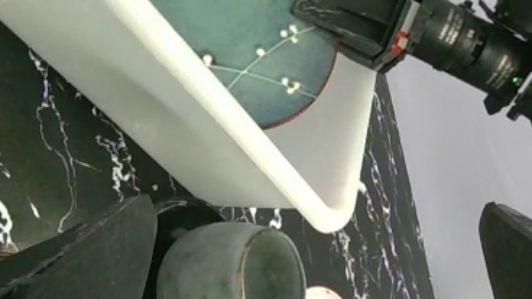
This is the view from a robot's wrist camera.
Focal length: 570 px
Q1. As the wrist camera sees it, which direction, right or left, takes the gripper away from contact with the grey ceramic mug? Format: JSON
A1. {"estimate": "right"}

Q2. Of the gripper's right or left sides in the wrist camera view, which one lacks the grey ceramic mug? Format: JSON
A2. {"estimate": "right"}

